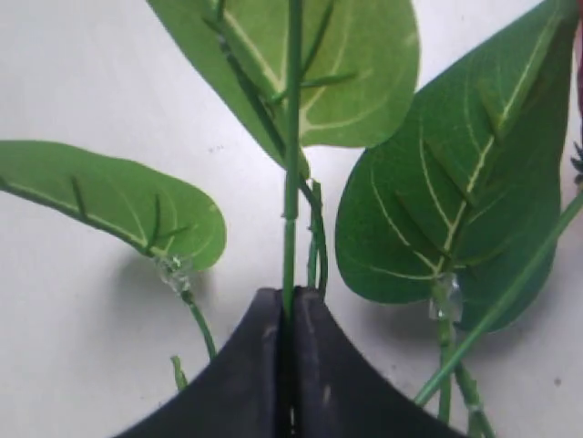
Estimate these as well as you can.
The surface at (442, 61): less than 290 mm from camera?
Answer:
Yes.
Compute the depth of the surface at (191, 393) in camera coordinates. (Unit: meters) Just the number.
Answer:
0.070
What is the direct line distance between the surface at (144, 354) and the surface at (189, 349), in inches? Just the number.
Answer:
0.9
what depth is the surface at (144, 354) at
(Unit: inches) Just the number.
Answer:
7.9
